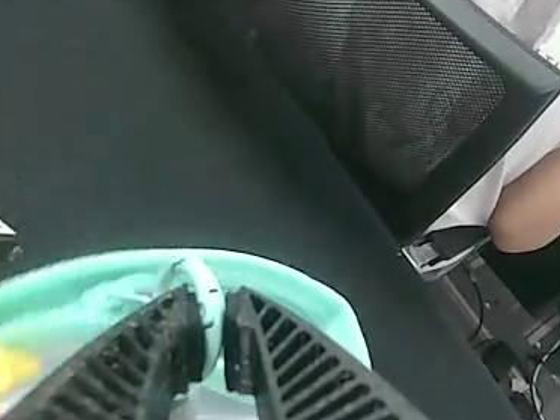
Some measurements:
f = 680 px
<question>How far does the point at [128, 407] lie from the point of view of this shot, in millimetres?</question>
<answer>98 millimetres</answer>
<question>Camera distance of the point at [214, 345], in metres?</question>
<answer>0.134 metres</answer>
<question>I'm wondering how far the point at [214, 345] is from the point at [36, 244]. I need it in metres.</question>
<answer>0.310 metres</answer>
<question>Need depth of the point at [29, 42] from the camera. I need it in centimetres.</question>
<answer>50.6 centimetres</answer>
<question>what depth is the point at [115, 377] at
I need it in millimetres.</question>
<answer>103 millimetres</answer>
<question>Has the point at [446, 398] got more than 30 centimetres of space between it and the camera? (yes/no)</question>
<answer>yes</answer>
